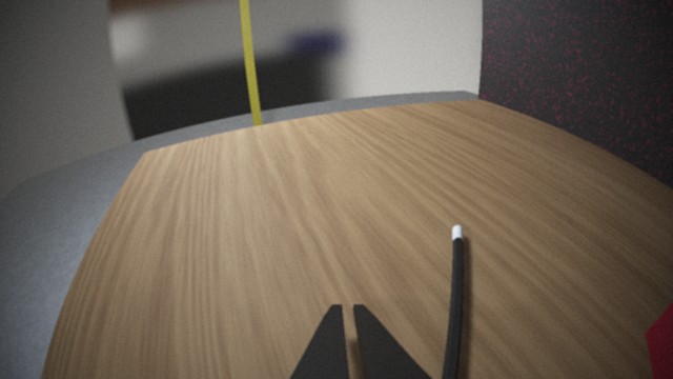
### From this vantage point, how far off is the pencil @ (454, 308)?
~0.129 metres

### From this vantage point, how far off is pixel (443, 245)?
~0.183 metres

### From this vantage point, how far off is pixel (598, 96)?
~0.321 metres

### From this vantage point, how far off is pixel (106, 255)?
~0.179 metres

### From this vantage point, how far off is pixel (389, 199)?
~0.239 metres

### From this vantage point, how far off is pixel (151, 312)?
~0.136 metres

